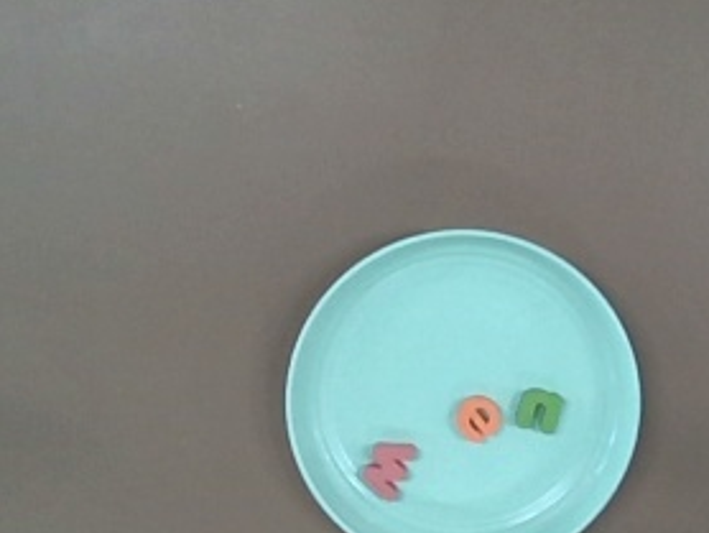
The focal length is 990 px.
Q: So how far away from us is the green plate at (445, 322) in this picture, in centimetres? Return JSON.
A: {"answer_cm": 56.2}
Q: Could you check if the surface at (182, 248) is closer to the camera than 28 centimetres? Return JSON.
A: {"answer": false}
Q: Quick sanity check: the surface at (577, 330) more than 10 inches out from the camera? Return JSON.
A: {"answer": true}
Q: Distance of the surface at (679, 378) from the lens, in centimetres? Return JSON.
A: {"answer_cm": 55.4}
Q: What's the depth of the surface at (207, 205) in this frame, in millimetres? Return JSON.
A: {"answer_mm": 579}
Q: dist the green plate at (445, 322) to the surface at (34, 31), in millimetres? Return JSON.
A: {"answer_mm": 284}
